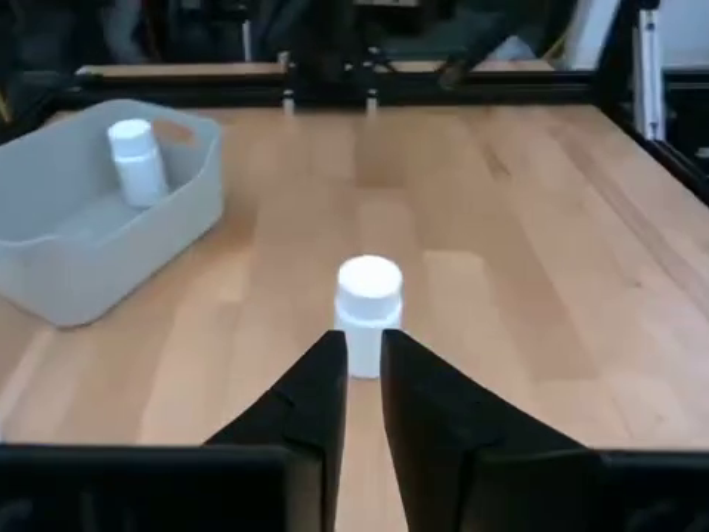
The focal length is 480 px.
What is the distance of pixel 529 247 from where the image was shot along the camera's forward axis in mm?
406

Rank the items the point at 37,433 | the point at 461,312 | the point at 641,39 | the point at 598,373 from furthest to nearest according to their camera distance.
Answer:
1. the point at 641,39
2. the point at 461,312
3. the point at 598,373
4. the point at 37,433

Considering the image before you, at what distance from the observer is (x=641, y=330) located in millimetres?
339

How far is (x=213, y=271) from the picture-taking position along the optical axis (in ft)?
1.221

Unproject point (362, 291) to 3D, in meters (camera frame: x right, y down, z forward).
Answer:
(0.004, 0.014, 0.259)

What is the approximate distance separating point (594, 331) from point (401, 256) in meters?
0.147

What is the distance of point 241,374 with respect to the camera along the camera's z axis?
296 millimetres

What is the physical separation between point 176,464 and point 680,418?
0.330 meters

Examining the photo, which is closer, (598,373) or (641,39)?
(598,373)

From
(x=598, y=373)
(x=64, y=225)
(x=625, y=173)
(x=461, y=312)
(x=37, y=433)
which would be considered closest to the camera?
(x=37, y=433)

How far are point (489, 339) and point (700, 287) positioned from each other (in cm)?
17.9

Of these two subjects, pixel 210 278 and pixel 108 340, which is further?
pixel 210 278

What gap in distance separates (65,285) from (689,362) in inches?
15.86

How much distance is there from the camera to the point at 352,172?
0.497 meters

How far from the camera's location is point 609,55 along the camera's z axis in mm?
611

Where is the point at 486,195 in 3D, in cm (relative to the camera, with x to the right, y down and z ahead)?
(12.5, -6.7, 46.8)

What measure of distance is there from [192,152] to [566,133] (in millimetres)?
426

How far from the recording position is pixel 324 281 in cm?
36.7

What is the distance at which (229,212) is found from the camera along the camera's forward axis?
1.430 feet

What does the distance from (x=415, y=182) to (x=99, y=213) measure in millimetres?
302

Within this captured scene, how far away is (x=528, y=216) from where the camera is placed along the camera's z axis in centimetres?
44.3

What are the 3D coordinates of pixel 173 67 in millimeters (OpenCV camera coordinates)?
(-282, -309, 726)

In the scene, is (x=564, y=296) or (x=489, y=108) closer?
(x=564, y=296)
